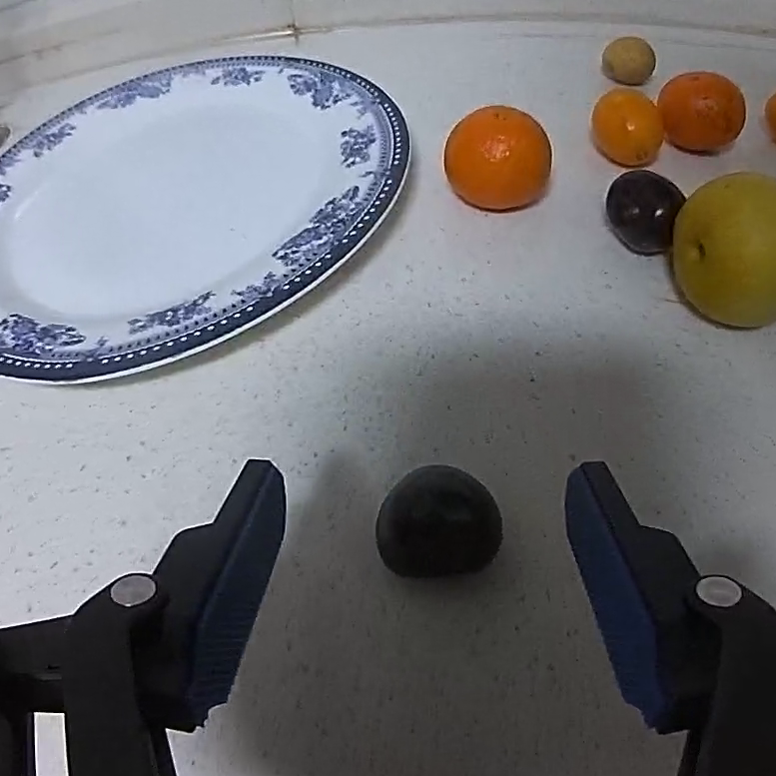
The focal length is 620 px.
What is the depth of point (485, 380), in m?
0.175
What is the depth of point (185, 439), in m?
0.162
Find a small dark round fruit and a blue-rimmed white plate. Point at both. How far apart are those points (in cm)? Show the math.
Small dark round fruit: pixel (439, 523), depth ≈ 12.5 cm
Blue-rimmed white plate: pixel (190, 199), depth ≈ 23.5 cm
Offset across the image ≈ 13.4 cm
Depth offset = 23.5 - 12.5 = 11.0 cm
Distance = √(offset across the image² + depth offset²) = √(13.4² + 11.0²) = 17.3 cm
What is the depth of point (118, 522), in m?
0.144
